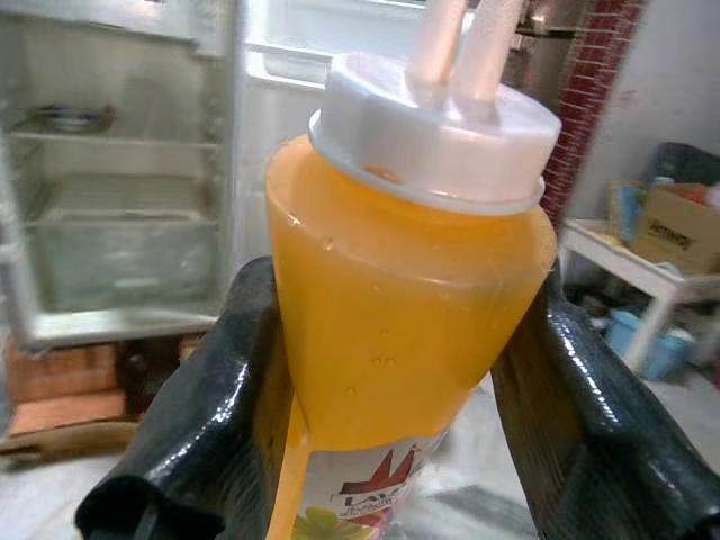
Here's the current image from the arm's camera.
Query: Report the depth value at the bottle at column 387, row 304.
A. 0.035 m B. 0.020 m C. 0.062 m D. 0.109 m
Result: C.
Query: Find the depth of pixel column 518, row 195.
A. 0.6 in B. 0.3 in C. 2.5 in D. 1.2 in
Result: C.
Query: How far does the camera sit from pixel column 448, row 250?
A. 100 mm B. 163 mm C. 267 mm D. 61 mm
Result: D.
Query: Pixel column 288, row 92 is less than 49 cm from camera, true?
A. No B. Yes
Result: A.
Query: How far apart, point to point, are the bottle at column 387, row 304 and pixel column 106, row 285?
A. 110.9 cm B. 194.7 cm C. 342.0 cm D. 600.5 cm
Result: A.
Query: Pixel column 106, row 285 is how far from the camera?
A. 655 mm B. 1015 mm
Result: B.
